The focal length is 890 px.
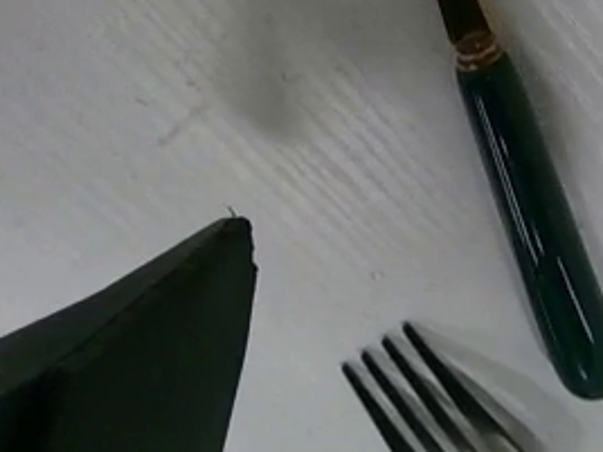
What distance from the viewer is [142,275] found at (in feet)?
0.398

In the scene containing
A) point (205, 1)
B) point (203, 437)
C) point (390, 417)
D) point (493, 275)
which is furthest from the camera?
point (390, 417)

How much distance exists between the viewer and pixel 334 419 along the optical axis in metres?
0.211

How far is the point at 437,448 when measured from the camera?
20.5 centimetres

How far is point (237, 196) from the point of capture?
17.9 cm

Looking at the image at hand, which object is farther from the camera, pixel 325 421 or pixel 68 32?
pixel 325 421

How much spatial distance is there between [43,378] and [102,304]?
0.88 inches

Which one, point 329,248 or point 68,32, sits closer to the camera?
point 68,32

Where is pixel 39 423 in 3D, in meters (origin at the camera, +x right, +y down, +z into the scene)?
(-0.022, 0.017, 0.084)

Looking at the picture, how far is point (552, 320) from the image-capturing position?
0.580ft

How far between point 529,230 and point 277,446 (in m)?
0.086

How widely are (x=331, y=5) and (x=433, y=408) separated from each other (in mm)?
95

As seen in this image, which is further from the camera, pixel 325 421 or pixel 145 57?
pixel 325 421

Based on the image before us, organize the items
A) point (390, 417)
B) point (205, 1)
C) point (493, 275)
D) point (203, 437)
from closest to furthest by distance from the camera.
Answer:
point (203, 437) < point (205, 1) < point (493, 275) < point (390, 417)

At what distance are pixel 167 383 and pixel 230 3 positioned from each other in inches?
2.78

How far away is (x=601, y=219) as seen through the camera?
171 millimetres

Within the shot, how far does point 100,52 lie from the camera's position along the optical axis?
0.164 metres

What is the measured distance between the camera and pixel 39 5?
160 millimetres

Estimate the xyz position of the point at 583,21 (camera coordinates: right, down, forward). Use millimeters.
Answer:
(49, -36, 148)

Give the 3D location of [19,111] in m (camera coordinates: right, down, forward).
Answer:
(-0.051, -0.022, 0.174)

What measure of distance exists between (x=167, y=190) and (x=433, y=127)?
0.174 ft

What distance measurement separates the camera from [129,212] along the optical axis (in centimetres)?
18.4

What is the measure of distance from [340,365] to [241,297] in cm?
6.1
